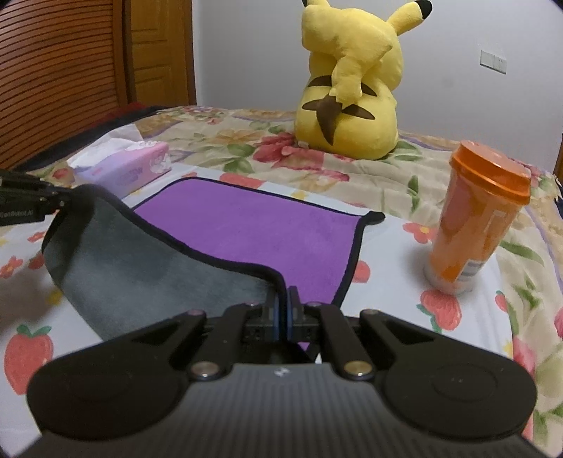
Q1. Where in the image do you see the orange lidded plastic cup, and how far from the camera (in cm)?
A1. (475, 225), 16.9 cm

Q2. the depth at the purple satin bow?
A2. I don't see a purple satin bow.

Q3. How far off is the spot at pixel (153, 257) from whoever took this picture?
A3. 18.9 cm

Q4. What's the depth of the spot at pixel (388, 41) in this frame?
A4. 37.7 cm

